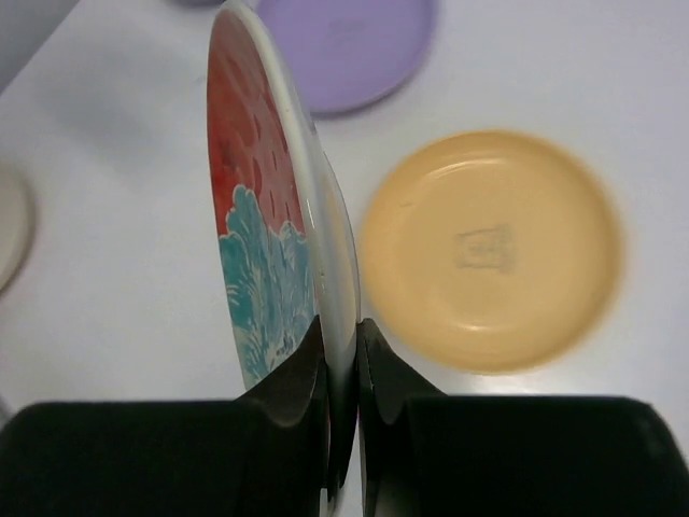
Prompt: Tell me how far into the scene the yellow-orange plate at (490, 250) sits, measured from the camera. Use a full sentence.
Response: The z-distance from the camera to the yellow-orange plate at (490, 250) is 34.3 cm.

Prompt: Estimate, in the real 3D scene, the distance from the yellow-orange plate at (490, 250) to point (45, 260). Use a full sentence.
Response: The vector from the yellow-orange plate at (490, 250) to point (45, 260) has a length of 45.7 cm.

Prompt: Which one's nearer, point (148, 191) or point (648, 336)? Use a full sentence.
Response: Comparing point (148, 191) with point (648, 336), the nearer to the camera is point (648, 336).

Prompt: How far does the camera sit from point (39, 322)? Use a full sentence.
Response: As far as I can tell, point (39, 322) is 43.4 cm from the camera.

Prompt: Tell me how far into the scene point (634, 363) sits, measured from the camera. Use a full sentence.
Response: Point (634, 363) lies at roughly 29.9 cm from the camera.

